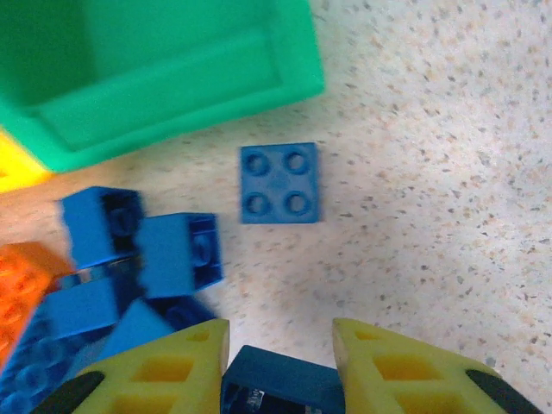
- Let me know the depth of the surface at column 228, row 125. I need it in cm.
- ~15.9 cm
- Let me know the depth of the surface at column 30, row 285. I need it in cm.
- ~15.9 cm
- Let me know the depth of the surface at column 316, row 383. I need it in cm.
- ~8.2 cm
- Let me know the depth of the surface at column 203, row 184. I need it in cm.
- ~16.1 cm
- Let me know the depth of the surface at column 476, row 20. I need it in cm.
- ~13.5 cm
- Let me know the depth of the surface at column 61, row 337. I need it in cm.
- ~14.1 cm
